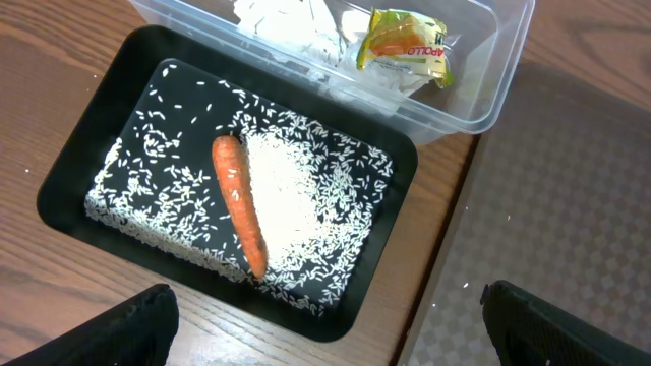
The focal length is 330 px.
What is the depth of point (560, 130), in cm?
34.3
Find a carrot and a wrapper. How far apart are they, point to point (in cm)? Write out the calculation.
Carrot: pixel (239, 203), depth ≈ 28.4 cm
Wrapper: pixel (408, 41), depth ≈ 29.8 cm
Offset in the image plane ≈ 20.9 cm
Depth offset = 29.8 − 28.4 = 1.4 cm
Total distance = √(offset in the image plane² + depth offset²) = √(20.9² + 1.4²) = 20.9 cm
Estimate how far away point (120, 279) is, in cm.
29.4
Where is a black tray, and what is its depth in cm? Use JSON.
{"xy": [70, 183], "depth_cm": 28.1}
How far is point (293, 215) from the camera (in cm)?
30.9
